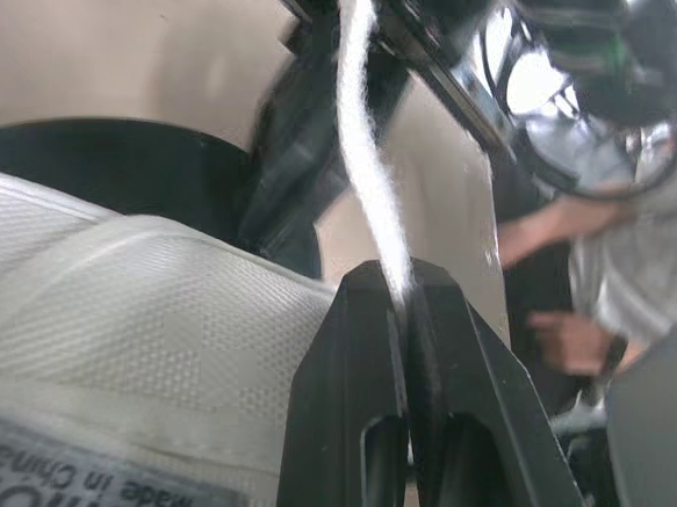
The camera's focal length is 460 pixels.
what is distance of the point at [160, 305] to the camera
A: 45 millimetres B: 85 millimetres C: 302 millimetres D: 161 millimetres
B: 85 millimetres

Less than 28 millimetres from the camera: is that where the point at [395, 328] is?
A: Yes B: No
B: No

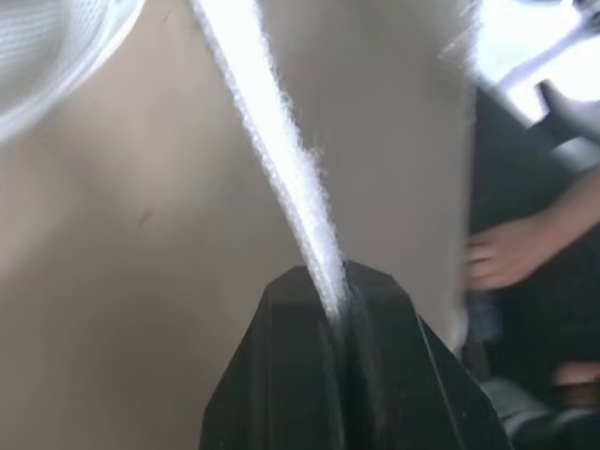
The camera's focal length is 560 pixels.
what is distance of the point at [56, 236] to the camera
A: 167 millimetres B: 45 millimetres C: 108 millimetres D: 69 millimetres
C: 108 millimetres

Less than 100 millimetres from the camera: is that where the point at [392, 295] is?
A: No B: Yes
B: Yes

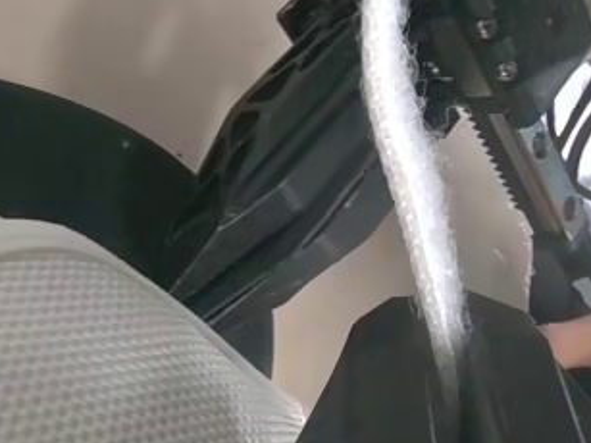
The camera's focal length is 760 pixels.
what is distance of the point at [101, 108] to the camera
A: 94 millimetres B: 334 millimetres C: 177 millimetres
C: 177 millimetres

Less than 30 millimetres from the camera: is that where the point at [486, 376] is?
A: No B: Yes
A: No

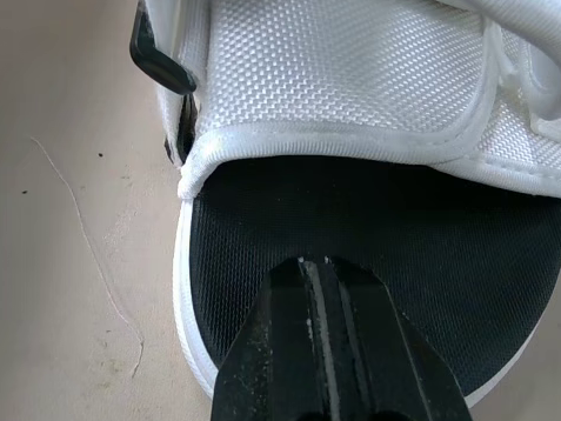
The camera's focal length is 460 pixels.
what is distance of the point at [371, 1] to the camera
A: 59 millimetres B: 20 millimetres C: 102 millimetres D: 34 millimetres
C: 102 millimetres

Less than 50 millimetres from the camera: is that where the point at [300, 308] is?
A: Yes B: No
B: No

